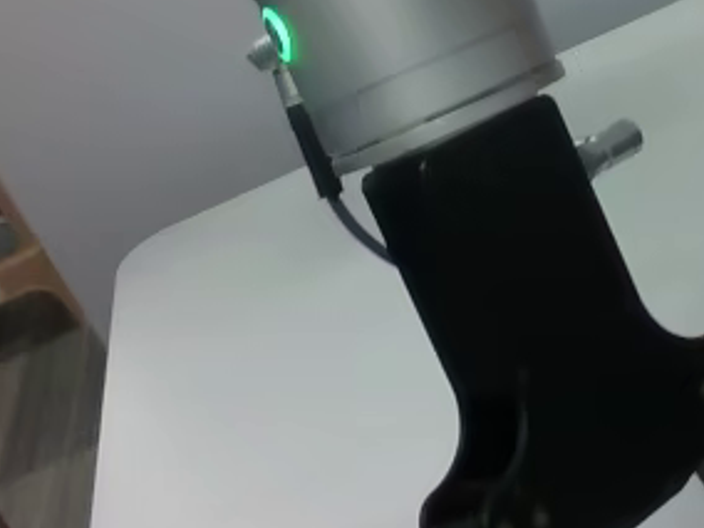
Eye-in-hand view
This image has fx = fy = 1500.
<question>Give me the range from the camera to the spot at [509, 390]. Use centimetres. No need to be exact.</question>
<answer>roughly 32 cm</answer>
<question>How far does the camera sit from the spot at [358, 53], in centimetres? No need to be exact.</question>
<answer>roughly 32 cm</answer>
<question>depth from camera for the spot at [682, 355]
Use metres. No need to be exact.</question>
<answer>roughly 0.33 m</answer>
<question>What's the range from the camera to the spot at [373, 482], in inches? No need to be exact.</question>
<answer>roughly 21 in</answer>
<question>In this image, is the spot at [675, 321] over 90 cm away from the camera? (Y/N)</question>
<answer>N</answer>
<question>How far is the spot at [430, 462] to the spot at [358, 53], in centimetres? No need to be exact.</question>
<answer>roughly 24 cm</answer>
